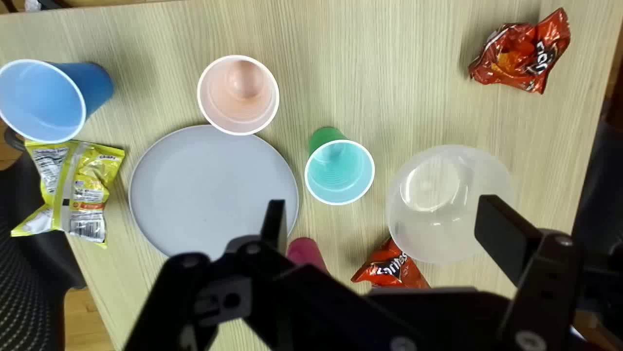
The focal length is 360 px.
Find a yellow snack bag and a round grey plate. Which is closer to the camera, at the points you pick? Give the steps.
Yellow snack bag: at (76, 165), depth ~ 50.2 cm
Round grey plate: at (210, 174), depth ~ 56.5 cm
Depths: 50.2 < 56.5
Closer: yellow snack bag
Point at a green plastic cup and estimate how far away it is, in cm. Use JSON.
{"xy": [340, 162], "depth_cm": 56.1}
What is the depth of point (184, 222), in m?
0.592
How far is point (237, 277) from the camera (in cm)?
11.2
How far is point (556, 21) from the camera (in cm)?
48.4
